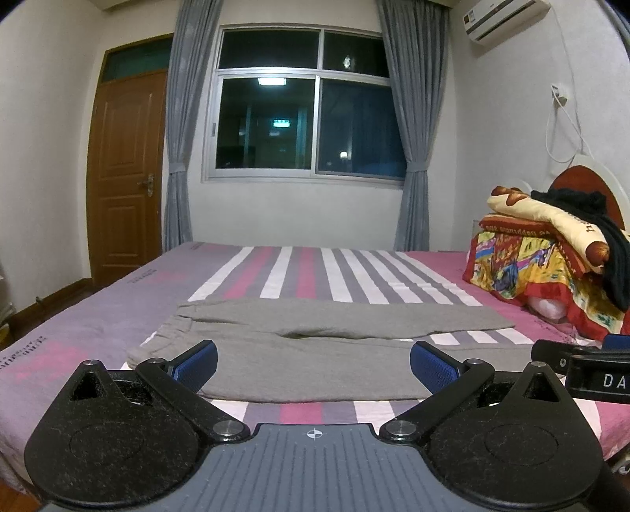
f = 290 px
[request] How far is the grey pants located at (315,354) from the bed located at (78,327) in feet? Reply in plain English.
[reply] Between the grey pants located at (315,354) and the bed located at (78,327), the distance is 1.8 ft.
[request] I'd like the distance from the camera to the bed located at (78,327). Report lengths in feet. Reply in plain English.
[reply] The distance from the camera to the bed located at (78,327) is 1.7 ft.
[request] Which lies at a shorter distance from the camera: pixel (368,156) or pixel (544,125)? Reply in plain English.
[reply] Of pixel (368,156) and pixel (544,125), the lower depth value goes to pixel (544,125).
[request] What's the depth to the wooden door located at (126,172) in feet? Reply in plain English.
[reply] Along the camera's viewing axis, the wooden door located at (126,172) is 6.3 ft out.
